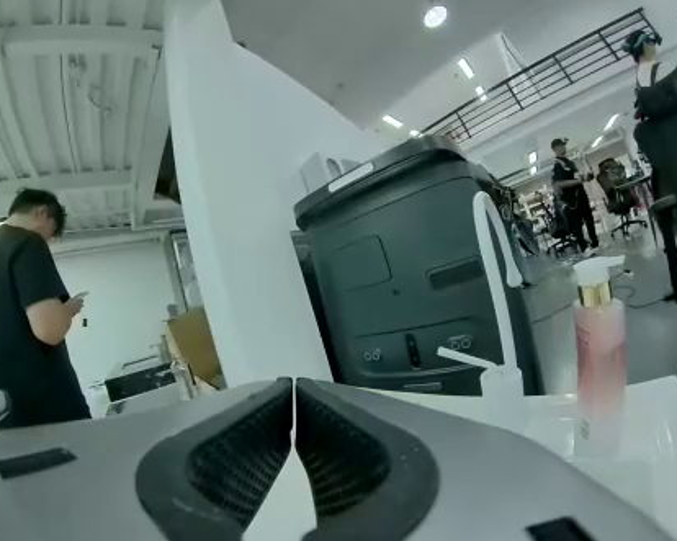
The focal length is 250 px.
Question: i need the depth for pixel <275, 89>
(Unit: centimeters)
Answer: 222

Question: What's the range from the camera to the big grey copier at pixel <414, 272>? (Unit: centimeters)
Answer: 60

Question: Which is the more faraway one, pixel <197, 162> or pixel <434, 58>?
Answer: pixel <434, 58>

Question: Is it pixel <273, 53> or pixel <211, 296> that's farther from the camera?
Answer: pixel <273, 53>

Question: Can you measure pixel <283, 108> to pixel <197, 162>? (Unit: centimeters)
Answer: 217

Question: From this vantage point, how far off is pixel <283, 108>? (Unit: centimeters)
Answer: 221

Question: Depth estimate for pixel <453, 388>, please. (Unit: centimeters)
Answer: 57

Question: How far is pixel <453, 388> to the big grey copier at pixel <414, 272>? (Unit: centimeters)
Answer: 30

